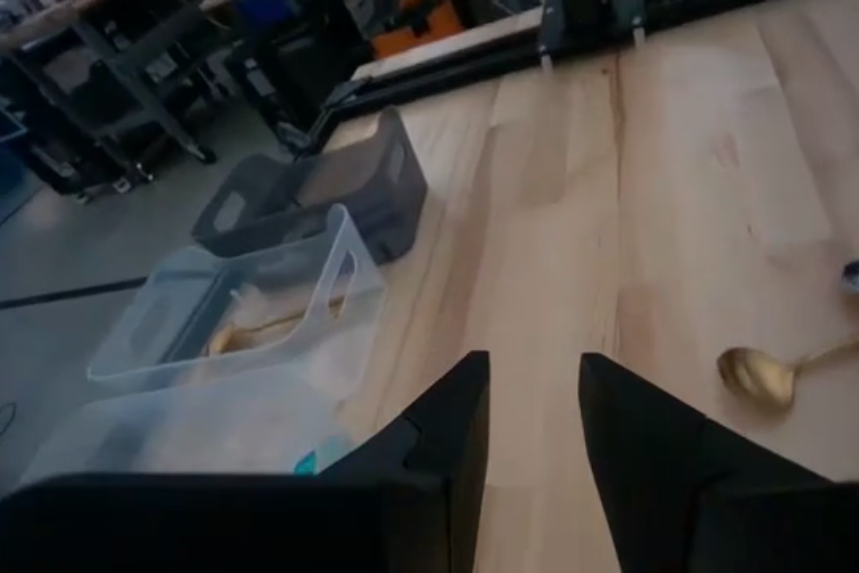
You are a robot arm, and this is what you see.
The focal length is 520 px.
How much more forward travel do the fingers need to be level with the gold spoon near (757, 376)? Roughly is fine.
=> 13 cm
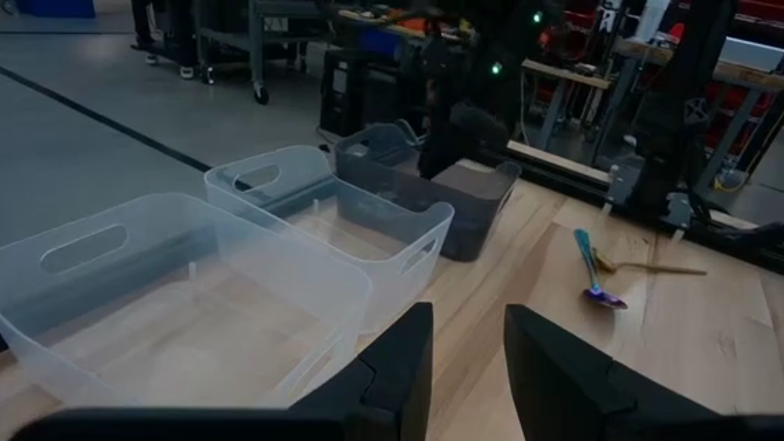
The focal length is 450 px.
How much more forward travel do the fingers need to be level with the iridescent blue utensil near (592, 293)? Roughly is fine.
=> 32 cm
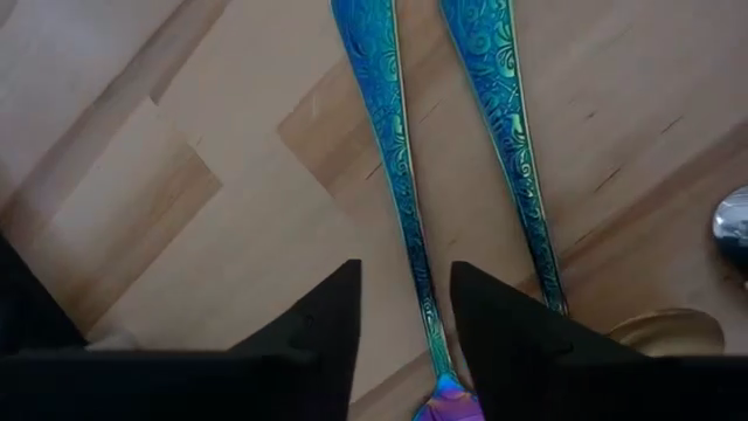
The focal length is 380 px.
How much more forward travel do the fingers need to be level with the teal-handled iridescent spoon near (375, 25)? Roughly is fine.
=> 3 cm
